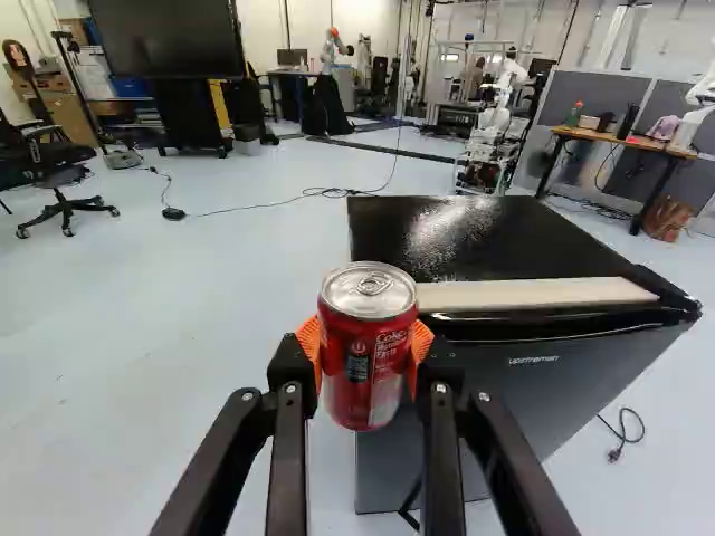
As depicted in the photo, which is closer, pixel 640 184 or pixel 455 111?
pixel 640 184

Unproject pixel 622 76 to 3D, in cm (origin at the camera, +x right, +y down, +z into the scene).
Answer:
(231.2, -186.0, 233.4)

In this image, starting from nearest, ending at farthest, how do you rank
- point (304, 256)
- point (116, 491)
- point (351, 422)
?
point (351, 422)
point (116, 491)
point (304, 256)

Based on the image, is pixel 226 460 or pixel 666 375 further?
pixel 666 375

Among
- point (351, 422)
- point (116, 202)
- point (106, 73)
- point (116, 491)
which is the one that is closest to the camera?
point (351, 422)

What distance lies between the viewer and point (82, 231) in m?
2.009

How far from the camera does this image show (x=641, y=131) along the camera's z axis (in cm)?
242.2

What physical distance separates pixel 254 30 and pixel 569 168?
246.31 inches

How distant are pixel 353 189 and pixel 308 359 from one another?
297.3 centimetres

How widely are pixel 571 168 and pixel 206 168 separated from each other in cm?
432.1

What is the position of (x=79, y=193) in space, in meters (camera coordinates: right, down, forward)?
(-2.911, -0.869, 2.595)

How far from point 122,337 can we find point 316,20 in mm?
7469

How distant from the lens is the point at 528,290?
1.246 feet

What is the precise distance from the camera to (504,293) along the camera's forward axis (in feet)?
1.235

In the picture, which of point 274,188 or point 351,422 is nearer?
point 351,422

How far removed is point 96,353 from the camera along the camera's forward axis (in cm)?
114.5

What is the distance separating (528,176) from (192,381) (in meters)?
3.762

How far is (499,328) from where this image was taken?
0.344m

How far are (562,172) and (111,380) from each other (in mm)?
4074

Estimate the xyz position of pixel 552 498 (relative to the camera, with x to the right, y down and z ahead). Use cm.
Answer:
(5.8, 7.0, 8.3)

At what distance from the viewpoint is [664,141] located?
7.208 feet

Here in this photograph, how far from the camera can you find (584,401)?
0.461 meters

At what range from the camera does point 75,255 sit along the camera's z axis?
175.5 centimetres
